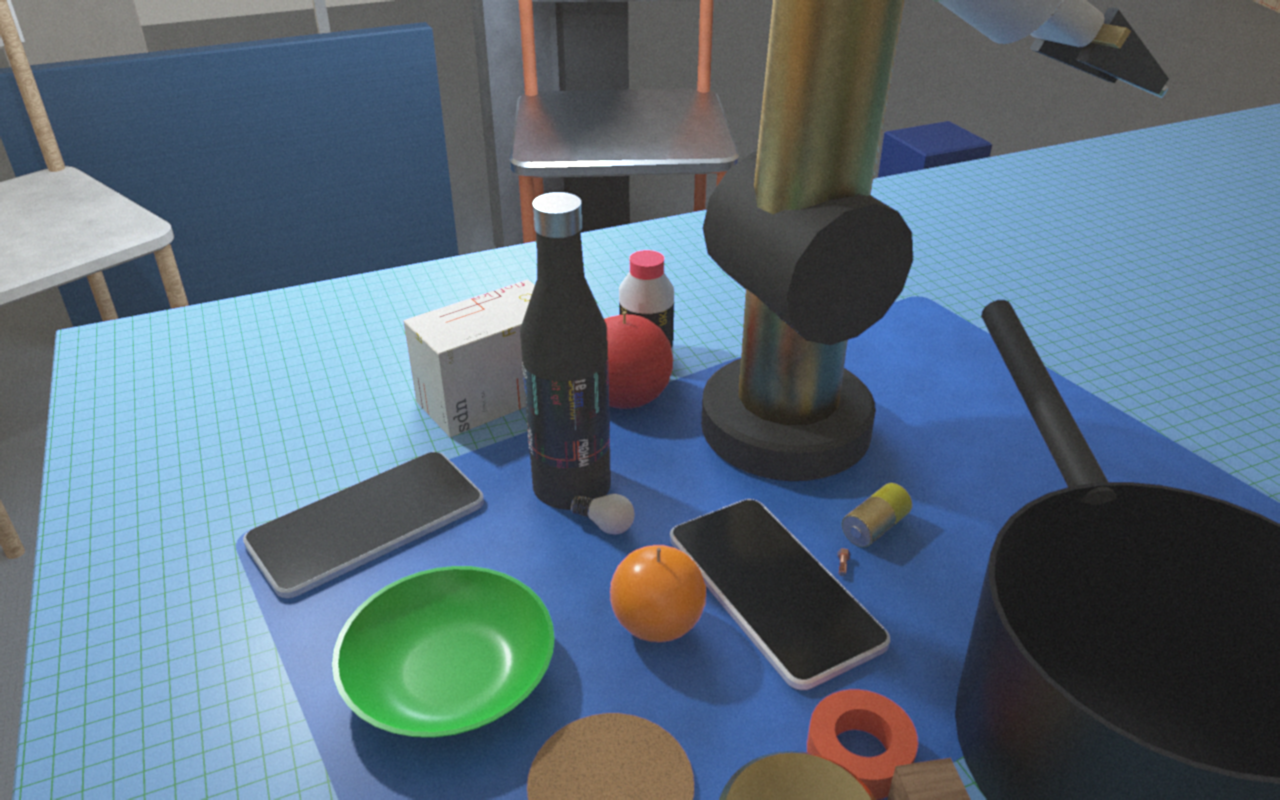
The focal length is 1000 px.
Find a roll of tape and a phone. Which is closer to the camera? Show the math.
Roll of tape: at (872, 721), depth ≈ 57.8 cm
Phone: at (360, 523), depth ≈ 71.9 cm
Comparison: 57.8 < 71.9
Answer: roll of tape
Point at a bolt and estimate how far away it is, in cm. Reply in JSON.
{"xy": [843, 559], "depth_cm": 69.2}
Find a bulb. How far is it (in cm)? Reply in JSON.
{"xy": [606, 512], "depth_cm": 70.5}
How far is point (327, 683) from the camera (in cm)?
61.4
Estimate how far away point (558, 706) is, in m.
0.600
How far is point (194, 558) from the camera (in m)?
0.702
